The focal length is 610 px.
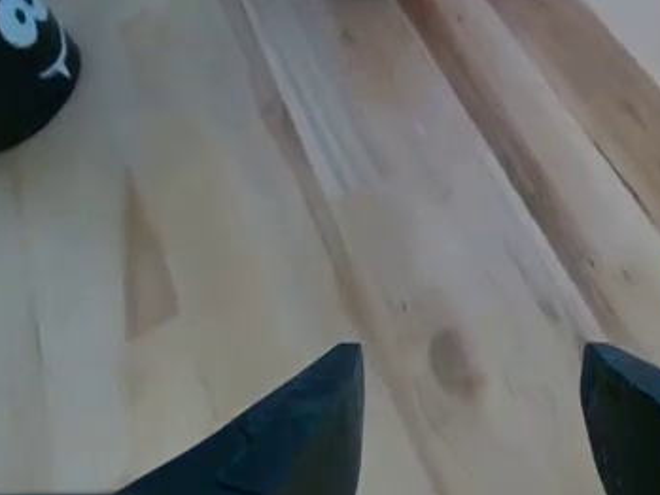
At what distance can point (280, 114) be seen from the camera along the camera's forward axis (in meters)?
0.37

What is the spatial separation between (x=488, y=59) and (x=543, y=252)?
123 millimetres

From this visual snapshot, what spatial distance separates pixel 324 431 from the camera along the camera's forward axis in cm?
7.7

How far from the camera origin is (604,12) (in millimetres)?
318

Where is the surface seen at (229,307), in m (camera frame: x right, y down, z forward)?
(-0.050, 0.031, 0.326)

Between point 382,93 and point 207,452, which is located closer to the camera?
point 207,452

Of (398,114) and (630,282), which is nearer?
(630,282)

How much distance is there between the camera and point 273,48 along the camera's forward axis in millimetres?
399

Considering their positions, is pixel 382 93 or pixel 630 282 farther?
pixel 382 93

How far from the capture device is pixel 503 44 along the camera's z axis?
1.094ft

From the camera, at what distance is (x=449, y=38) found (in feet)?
1.15

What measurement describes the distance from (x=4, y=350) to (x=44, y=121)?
160mm

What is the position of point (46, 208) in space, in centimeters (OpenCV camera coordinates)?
(-17.2, -2.4, 41.0)

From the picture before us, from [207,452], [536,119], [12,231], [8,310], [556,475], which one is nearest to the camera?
[207,452]

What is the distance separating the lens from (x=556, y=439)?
0.24 meters

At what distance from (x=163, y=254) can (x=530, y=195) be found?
0.665 ft

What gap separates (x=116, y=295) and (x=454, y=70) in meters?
0.23

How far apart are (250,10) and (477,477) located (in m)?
0.33

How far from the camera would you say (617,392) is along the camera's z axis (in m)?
0.08

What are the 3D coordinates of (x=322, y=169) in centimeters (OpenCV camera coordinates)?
(-0.3, -4.3, 34.3)

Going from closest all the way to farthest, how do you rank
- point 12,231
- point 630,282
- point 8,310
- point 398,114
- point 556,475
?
point 556,475, point 630,282, point 398,114, point 8,310, point 12,231

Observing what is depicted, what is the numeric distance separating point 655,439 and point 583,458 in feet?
0.59

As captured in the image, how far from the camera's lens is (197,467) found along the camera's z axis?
65mm
